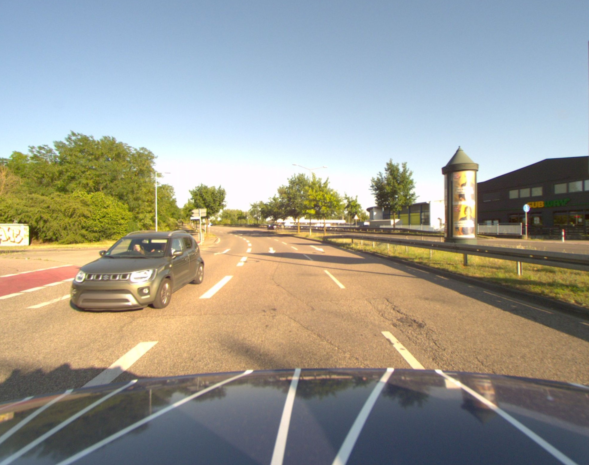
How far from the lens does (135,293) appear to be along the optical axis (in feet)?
16.6

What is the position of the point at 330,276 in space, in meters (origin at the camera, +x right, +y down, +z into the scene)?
(1.23, 1.49, 9.29)

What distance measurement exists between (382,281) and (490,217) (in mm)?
35571

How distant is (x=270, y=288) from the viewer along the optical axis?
7846mm

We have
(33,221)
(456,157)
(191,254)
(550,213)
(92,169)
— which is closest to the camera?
(191,254)

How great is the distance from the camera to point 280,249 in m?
20.1

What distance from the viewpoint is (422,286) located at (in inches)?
285

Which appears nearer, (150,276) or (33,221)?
(150,276)

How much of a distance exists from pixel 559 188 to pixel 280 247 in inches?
1180

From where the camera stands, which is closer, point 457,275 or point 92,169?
point 457,275

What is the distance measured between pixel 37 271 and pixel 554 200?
41919 mm

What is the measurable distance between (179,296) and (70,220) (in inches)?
1130

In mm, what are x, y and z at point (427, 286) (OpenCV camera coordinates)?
(3533, 1446, 7210)

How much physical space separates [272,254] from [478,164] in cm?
1221

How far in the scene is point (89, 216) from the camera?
28913 millimetres

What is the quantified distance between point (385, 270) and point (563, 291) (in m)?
4.98

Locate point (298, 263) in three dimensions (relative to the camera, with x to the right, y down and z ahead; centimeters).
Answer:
(18, 146, 1262)

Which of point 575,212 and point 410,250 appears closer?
point 410,250

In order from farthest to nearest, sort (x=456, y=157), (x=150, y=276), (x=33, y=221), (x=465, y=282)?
(x=33, y=221), (x=456, y=157), (x=465, y=282), (x=150, y=276)

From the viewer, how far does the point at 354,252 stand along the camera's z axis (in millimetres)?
16519

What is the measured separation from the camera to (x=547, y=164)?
2902 cm

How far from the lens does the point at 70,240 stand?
91.1 ft

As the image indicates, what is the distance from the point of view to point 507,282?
657cm
